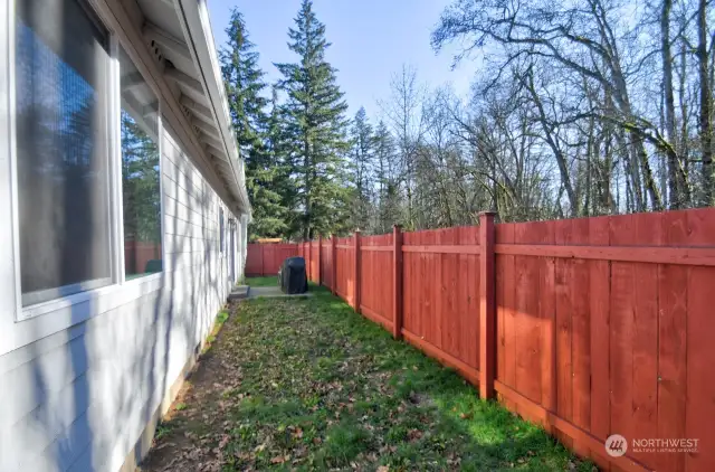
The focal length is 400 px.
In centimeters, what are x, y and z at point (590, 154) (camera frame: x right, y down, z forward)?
(549, -191, 948)

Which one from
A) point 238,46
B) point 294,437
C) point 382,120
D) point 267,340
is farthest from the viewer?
point 238,46

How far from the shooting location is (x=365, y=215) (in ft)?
88.1

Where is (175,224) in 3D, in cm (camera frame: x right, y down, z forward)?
(-182, -12, 402)

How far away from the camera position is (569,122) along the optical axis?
841 centimetres

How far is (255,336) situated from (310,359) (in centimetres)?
169

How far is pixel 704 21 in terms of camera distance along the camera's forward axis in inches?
260

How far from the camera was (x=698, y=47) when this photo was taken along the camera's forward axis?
21.9ft

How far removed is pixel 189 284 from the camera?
15.7 feet

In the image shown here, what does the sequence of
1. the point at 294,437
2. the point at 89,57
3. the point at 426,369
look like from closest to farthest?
the point at 89,57 → the point at 294,437 → the point at 426,369

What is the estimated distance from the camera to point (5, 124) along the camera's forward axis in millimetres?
1323

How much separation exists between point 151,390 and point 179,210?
187cm

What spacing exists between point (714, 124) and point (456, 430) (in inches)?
261

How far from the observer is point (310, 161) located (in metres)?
27.6

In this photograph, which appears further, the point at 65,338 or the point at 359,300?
the point at 359,300

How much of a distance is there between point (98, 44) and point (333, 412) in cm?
318

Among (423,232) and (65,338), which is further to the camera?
(423,232)

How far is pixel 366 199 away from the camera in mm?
28250

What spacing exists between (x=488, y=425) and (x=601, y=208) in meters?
8.95

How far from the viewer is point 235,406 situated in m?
3.76

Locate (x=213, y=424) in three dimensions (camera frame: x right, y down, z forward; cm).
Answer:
(-122, 160, 341)

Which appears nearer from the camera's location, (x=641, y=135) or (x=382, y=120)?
(x=641, y=135)

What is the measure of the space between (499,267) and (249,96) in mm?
26747
